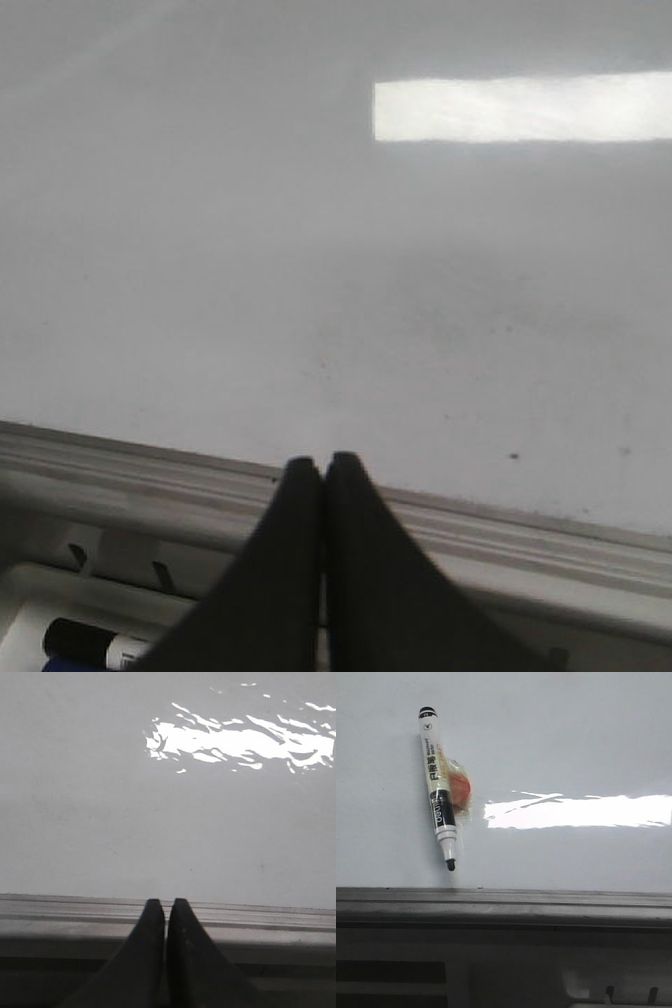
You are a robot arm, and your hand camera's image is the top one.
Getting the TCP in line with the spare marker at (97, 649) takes 0.094 m left and 0.158 m down.
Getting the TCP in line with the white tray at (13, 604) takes 0.137 m left and 0.154 m down.
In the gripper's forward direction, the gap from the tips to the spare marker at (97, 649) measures 0.125 m.
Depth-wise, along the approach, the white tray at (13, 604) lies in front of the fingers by 0.146 m.
